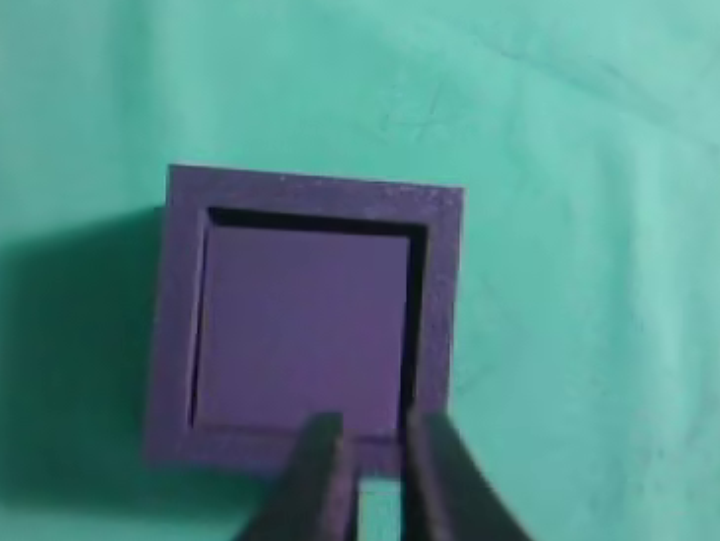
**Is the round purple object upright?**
It's square, not round.

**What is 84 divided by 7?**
84 divided by 7 is 12.

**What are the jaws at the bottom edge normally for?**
Gripping and picking things up.

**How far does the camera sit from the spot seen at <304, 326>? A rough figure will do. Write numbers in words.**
Twenty-seven centimetres.

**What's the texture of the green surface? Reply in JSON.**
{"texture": "slightly wrinkled"}

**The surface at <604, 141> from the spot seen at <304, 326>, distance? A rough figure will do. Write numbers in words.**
Fourteen centimetres.

